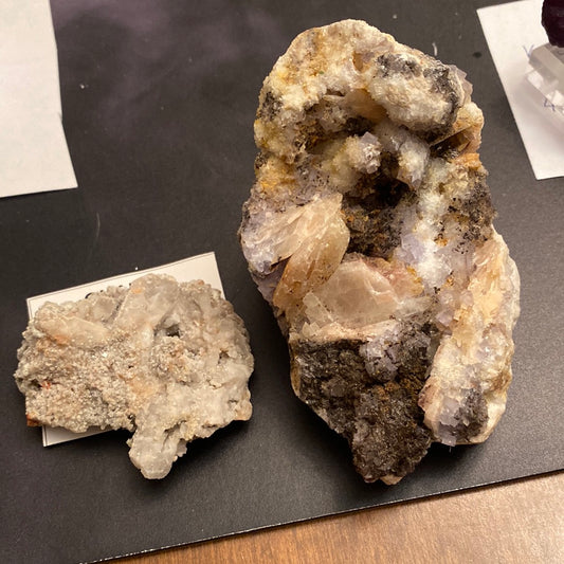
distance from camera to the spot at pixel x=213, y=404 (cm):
40.5
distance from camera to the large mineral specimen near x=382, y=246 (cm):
38.0
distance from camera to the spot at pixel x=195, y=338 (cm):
41.3
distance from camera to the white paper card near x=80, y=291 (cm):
45.3
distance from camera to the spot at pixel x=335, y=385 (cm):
38.5
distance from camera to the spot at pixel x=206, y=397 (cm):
40.6
